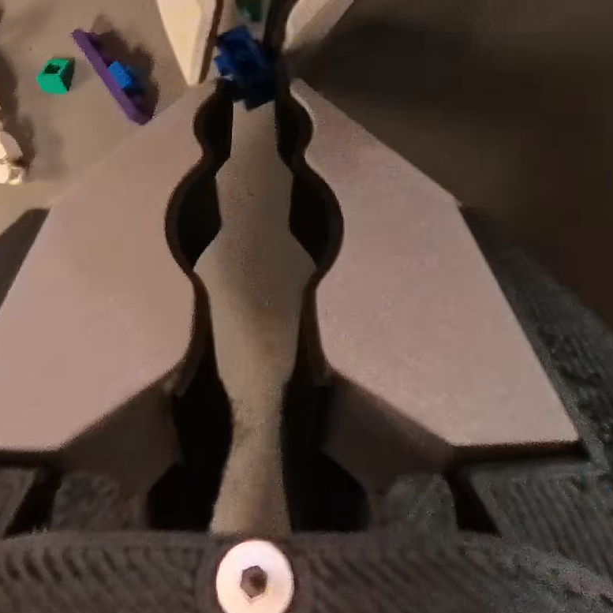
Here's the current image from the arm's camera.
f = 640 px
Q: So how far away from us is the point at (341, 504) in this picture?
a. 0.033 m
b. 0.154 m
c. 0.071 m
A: b
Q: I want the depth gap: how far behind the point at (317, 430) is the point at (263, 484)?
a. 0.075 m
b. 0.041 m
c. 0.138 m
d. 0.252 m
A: a
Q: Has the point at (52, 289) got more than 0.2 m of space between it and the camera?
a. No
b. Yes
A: a
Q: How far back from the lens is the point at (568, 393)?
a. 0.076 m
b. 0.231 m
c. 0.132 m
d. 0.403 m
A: a
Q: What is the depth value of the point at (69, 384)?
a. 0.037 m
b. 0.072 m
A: b
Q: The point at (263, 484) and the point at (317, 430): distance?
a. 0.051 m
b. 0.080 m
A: b
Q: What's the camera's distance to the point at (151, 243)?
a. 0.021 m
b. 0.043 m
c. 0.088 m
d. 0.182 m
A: c
